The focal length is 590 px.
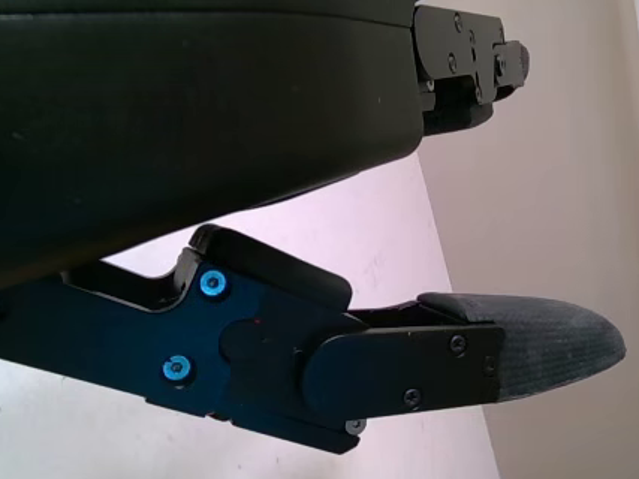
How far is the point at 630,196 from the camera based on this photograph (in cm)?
54.2

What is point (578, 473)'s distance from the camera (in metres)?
0.649

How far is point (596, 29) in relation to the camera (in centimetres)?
51.0

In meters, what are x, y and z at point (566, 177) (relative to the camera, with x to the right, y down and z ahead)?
(0.241, -0.061, 0.558)

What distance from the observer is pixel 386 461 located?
0.419 meters

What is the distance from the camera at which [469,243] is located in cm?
61.4

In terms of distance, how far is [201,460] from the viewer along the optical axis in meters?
0.258

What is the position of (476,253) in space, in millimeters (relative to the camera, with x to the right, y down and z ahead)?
(167, 15, 614)

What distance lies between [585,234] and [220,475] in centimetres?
44.8

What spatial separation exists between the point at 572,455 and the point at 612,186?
320mm

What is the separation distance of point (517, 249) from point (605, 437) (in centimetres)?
24.6

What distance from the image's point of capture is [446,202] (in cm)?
61.0

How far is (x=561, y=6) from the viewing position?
516mm

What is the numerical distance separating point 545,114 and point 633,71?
83 mm

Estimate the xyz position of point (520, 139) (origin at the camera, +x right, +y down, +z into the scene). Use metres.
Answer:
(0.195, -0.097, 0.564)

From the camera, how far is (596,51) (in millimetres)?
516
